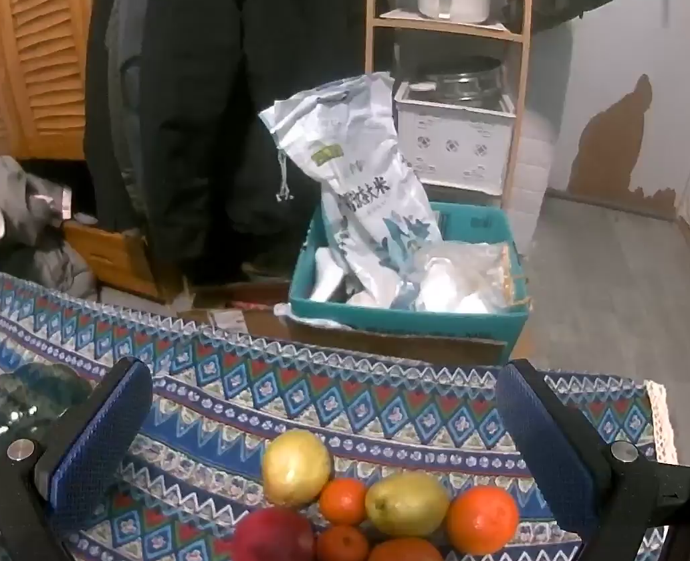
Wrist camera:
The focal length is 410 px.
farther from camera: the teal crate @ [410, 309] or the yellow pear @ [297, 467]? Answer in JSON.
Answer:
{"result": "teal crate"}
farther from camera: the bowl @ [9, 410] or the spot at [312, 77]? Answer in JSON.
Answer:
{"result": "spot at [312, 77]"}
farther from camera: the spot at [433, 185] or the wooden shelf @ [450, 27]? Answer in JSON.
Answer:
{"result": "spot at [433, 185]"}
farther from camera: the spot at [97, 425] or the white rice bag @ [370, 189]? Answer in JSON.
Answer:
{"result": "white rice bag @ [370, 189]"}
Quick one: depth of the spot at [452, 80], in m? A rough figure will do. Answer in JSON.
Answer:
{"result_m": 0.74}
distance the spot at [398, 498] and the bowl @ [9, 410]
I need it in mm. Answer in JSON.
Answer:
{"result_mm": 469}
